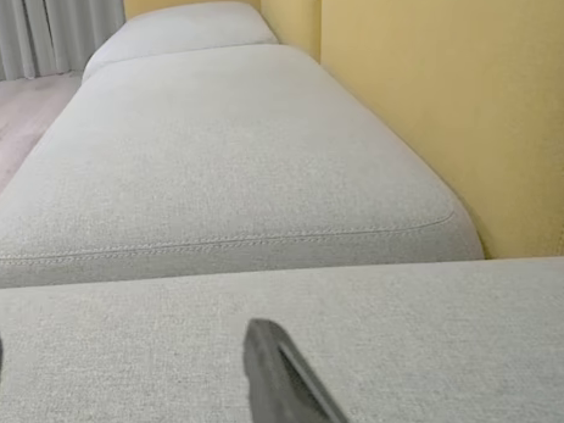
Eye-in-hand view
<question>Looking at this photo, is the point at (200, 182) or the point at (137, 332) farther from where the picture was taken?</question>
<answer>Probably the point at (200, 182).</answer>
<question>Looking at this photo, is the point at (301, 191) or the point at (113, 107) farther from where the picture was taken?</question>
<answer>Probably the point at (113, 107).</answer>
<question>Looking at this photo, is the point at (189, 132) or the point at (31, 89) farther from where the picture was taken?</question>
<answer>Probably the point at (31, 89).</answer>
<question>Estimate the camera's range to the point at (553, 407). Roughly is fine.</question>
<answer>323 millimetres.</answer>
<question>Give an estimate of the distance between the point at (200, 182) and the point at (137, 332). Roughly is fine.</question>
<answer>That's roughly 336 millimetres.</answer>
